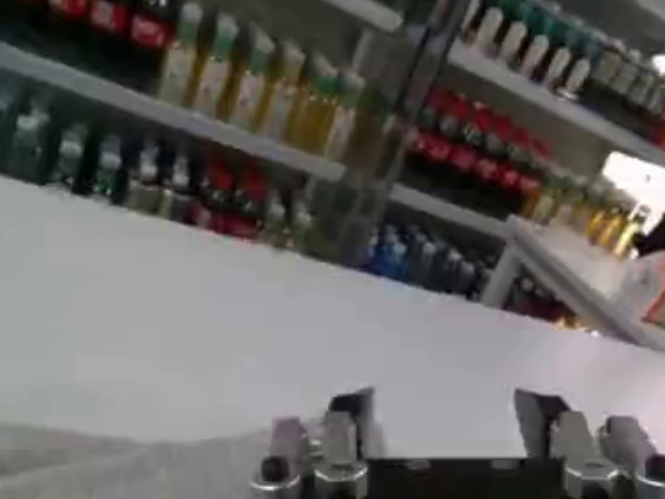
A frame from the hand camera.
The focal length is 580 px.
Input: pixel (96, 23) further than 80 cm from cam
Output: Yes.
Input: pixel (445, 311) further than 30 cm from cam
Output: Yes.
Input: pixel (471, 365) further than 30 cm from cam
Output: Yes.
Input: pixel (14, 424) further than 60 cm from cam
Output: No.
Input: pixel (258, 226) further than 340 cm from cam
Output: No.
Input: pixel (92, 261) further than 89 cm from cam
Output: No.
